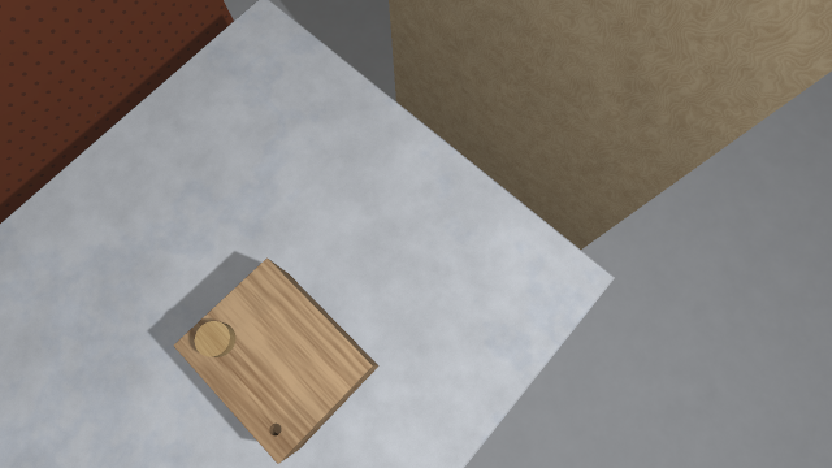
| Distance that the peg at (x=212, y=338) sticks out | 1.4 centimeters |
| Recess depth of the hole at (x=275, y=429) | 1.3 centimeters |
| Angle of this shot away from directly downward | 15° |
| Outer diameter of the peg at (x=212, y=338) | 3.0 centimeters |
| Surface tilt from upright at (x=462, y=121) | 0° |
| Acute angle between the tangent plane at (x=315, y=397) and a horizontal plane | 0° |
